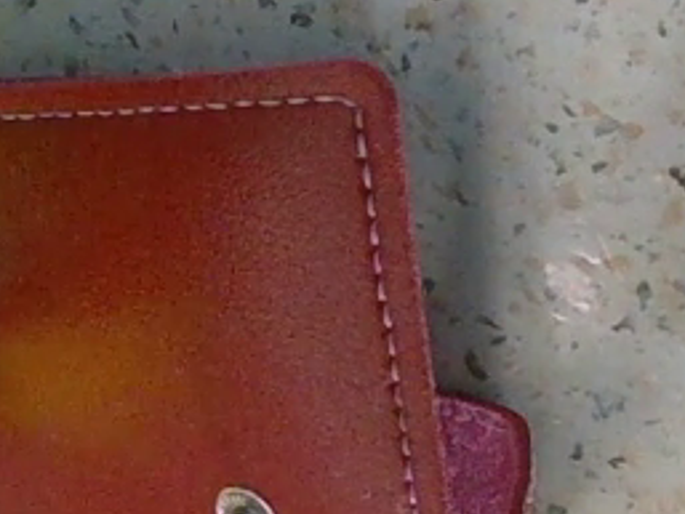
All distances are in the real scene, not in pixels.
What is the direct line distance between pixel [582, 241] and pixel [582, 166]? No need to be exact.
1 centimetre.
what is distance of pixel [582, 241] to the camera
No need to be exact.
12 centimetres.
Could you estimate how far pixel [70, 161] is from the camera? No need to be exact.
12 centimetres.
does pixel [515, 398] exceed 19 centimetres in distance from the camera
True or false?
False.
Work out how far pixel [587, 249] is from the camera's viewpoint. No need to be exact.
12 centimetres.
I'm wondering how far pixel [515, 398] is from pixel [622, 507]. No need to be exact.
2 centimetres.
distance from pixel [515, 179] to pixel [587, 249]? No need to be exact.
1 centimetre.
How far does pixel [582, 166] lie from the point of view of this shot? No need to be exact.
11 centimetres.
